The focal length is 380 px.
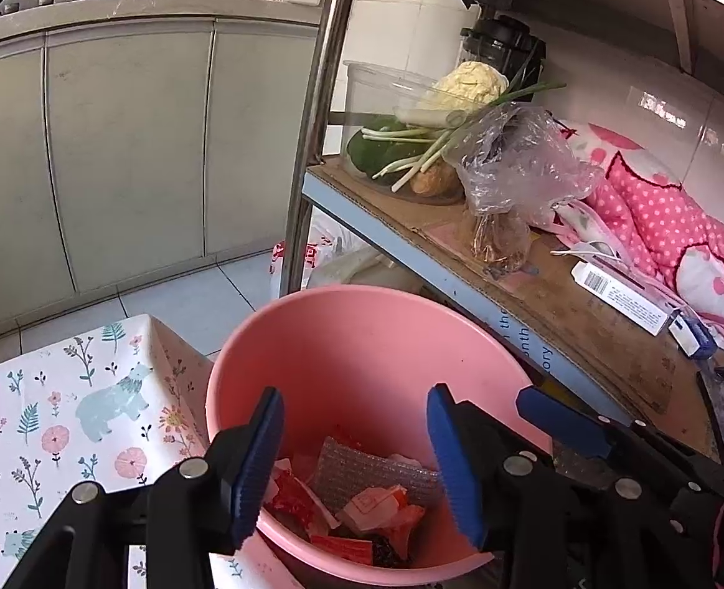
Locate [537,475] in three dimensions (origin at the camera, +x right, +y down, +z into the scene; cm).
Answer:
(3.9, 4.0, 7.2)

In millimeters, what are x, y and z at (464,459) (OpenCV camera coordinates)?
(24, 39, 82)

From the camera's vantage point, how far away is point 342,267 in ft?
1.947

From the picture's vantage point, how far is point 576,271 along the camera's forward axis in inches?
15.75

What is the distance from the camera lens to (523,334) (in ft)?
1.175

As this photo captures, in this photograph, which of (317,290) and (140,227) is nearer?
(317,290)

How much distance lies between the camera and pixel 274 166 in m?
1.042

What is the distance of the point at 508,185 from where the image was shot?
0.363m

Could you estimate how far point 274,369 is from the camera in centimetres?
28.2

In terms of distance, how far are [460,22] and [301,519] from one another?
91.5cm

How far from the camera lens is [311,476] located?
35.9cm

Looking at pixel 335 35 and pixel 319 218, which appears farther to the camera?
pixel 319 218

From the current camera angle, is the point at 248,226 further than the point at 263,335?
Yes

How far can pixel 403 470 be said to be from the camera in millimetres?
336

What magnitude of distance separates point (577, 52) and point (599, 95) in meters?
0.092

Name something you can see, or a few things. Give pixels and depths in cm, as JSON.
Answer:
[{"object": "pink plastic basin", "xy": [362, 337], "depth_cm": 32.7}, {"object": "red medicine box", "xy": [343, 549], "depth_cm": 20.4}, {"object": "orange-and-white wrapper", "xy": [380, 505], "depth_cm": 30.0}]

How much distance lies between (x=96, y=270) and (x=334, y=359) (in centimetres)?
84.0

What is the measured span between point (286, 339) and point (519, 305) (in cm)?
22.1
